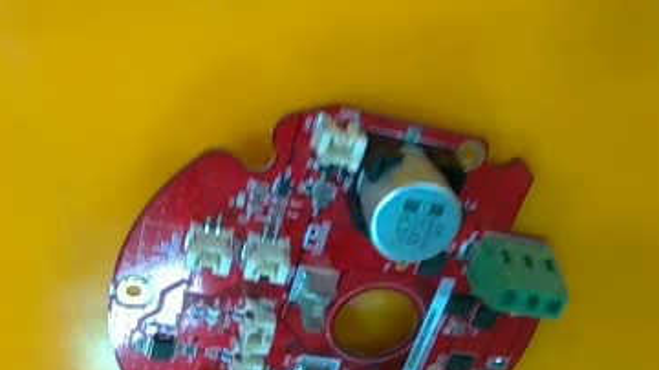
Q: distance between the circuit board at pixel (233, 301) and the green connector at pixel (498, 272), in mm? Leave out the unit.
52
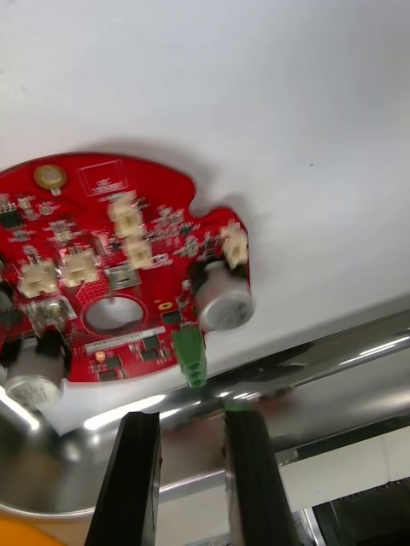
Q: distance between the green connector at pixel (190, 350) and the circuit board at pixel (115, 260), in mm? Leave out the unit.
41
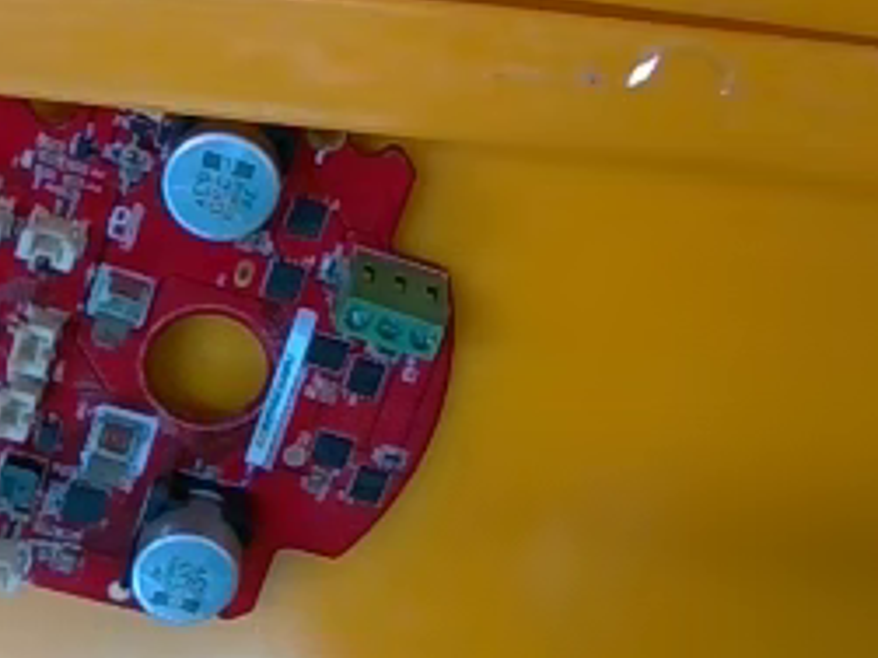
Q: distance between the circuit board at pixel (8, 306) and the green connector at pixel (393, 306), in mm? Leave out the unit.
59
